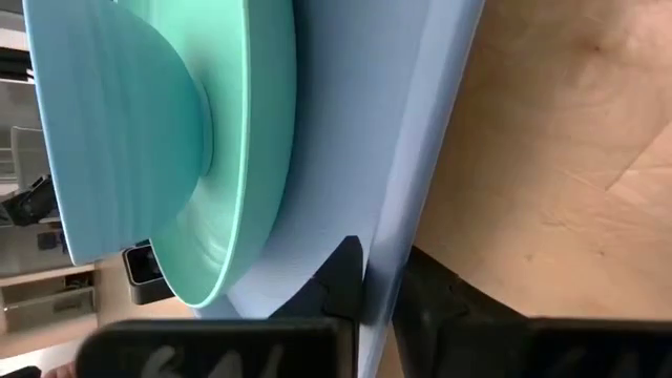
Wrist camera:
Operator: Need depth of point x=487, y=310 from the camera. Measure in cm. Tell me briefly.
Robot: The range from the camera to point x=487, y=310 is 6.0 centimetres.
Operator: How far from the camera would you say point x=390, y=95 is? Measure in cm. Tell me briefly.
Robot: The distance between the lens and point x=390, y=95 is 12.1 centimetres.
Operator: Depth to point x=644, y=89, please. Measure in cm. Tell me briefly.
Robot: From the viewpoint of this photo, point x=644, y=89 is 6.9 centimetres away.
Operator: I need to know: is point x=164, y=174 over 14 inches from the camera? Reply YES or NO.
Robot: NO.
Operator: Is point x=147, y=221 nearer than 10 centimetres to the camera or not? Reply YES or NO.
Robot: NO.
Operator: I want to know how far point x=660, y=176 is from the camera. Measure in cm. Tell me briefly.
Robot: From the lens, point x=660, y=176 is about 6.8 centimetres away.
